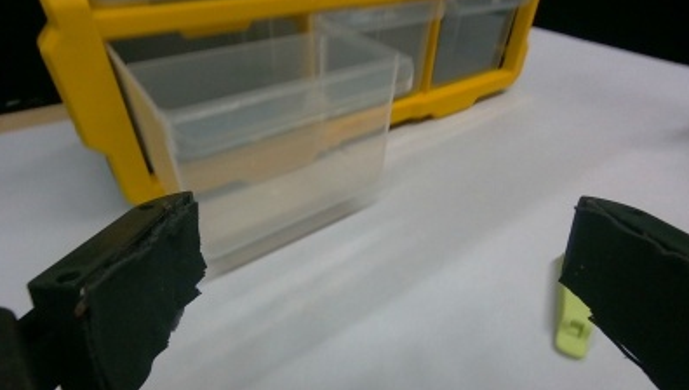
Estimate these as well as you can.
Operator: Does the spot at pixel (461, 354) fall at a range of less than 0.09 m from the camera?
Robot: Nope
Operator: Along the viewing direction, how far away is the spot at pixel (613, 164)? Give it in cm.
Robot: 30.6 cm
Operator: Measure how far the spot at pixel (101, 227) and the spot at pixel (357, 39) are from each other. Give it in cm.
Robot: 19.4 cm
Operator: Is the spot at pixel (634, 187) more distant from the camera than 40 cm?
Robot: Nope
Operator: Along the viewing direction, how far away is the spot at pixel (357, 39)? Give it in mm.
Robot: 211 mm
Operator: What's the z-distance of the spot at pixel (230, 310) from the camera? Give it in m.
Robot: 0.190 m
